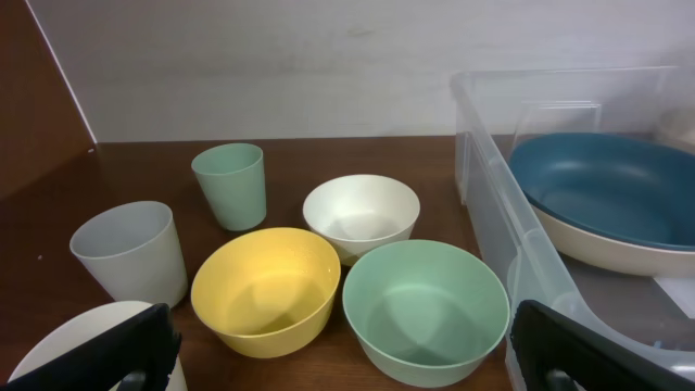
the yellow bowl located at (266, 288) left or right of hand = left
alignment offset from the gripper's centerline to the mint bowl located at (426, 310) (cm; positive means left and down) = (-7, 15)
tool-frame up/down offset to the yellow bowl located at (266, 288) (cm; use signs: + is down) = 14
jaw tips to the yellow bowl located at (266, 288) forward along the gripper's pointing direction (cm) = 17
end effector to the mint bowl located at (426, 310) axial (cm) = 16
